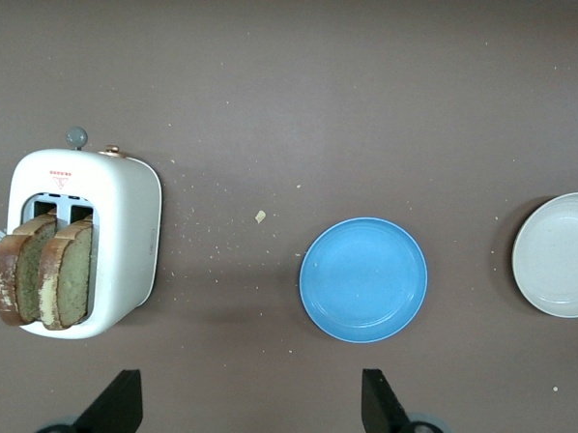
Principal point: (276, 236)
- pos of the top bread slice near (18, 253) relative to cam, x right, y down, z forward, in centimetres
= -25.0, 1.7, 36.0
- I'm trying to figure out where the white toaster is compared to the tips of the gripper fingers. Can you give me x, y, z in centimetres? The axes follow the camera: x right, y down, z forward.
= -17.6, -11.9, 25.7
